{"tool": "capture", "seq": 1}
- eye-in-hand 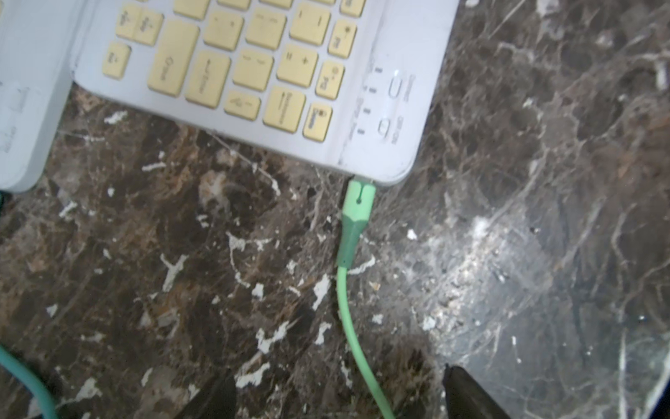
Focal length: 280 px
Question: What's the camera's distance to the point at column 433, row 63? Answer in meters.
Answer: 0.113

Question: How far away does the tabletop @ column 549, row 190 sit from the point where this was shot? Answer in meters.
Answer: 0.111

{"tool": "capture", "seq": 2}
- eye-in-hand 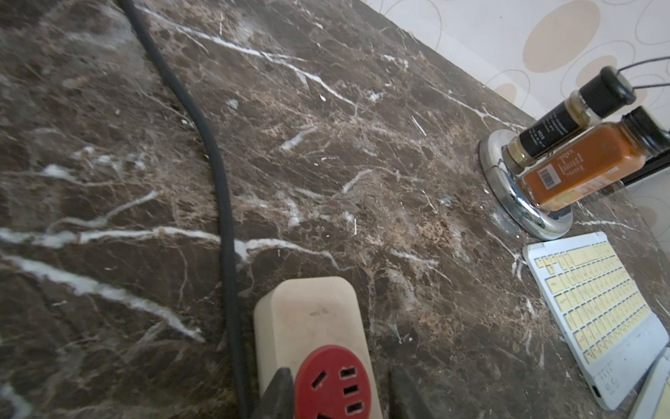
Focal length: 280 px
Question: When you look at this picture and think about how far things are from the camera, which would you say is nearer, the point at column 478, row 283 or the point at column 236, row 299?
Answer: point at column 236, row 299

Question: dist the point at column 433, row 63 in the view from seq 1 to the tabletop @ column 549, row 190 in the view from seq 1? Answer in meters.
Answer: 0.066

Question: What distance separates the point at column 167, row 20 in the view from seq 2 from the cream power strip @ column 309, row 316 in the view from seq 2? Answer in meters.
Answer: 0.222

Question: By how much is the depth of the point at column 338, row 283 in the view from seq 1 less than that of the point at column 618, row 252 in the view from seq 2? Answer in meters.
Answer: 0.325

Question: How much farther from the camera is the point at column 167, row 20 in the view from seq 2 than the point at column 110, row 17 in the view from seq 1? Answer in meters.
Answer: 0.088

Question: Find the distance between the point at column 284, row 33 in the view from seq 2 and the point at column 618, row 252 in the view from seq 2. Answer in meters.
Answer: 0.560

